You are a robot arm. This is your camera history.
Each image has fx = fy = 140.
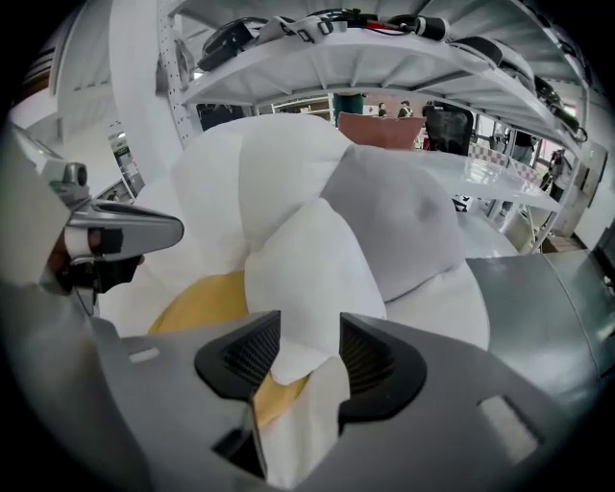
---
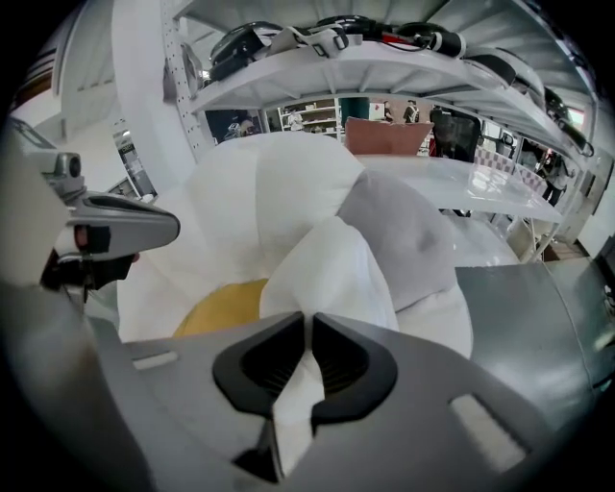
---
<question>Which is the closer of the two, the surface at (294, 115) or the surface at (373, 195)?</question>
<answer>the surface at (373, 195)</answer>
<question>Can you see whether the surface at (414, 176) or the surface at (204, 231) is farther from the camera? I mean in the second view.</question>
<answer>the surface at (414, 176)</answer>
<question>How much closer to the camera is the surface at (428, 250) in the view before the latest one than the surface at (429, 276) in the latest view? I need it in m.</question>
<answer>0.029m</answer>
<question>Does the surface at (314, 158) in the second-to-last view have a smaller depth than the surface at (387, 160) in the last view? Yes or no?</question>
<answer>yes</answer>
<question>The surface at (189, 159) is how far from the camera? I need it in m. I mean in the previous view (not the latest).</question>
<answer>approximately 0.269m</answer>
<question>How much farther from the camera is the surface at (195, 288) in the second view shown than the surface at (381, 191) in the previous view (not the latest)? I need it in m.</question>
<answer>0.154m</answer>
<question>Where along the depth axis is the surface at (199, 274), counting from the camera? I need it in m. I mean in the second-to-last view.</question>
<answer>approximately 0.331m</answer>
